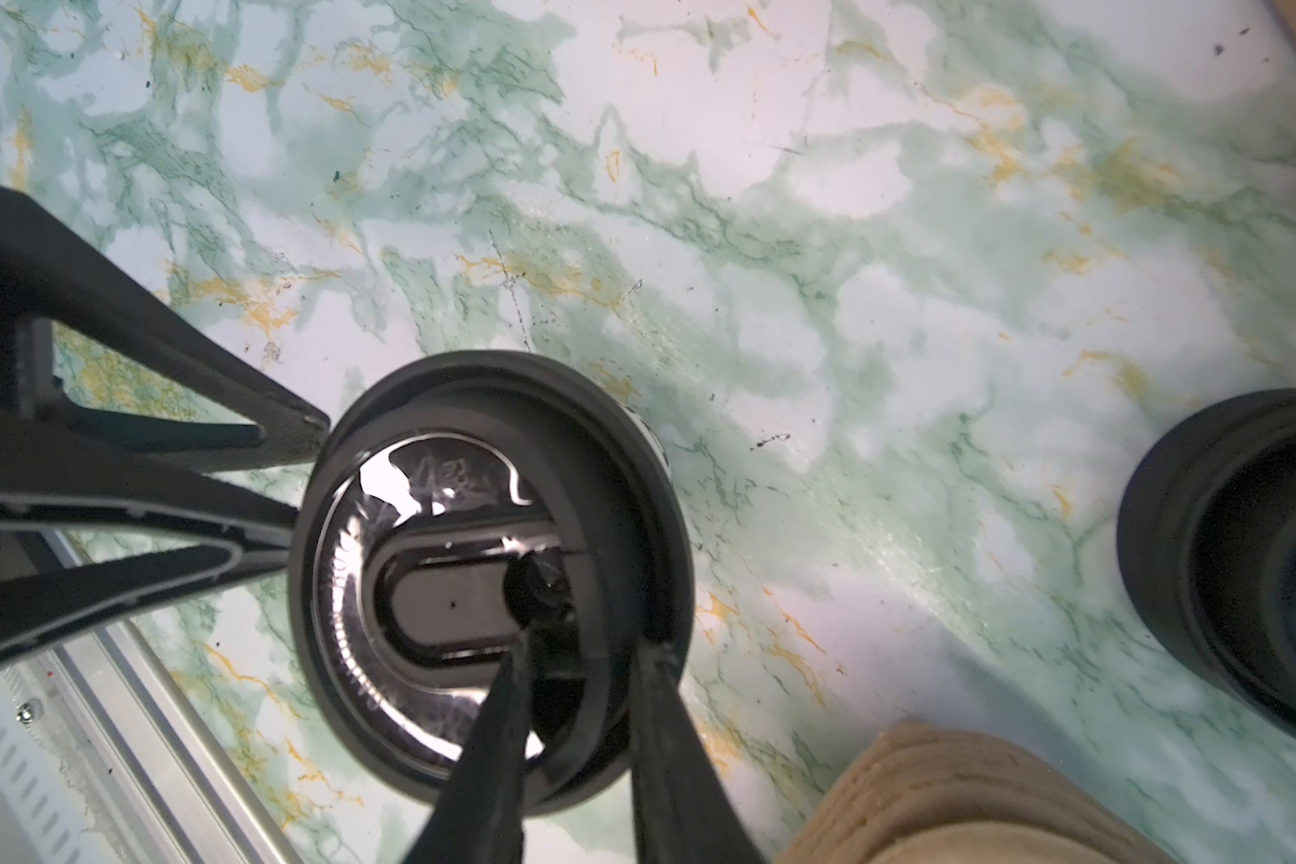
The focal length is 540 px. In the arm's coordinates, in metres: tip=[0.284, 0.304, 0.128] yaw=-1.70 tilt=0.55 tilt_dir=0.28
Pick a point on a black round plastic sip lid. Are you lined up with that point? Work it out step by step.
Black round plastic sip lid: pixel (488, 415)
Where the gripper would land: (572, 673)
Error right in the image ≈ -0.015 m
Error up in the image ≈ 0.042 m
Image right, in the arm's axes = (cos(yaw), sin(yaw)) = (cos(-1.70), sin(-1.70)) = (-0.129, -0.992)
Image up, in the arm's axes = (-sin(yaw), cos(yaw)) = (0.992, -0.129)
Move = error right × image right + error up × image up = -0.015 × (-0.129, -0.992) + 0.042 × (0.992, -0.129) = (0.044, 0.009) m
Target = tip + move = (0.284, 0.304) + (0.044, 0.009) = (0.328, 0.313) m
Length of the move = √(0.044² + 0.009²) = 0.045 m
Lined up (within 0.02 m)? 0.045 ≥ 0.02, so no
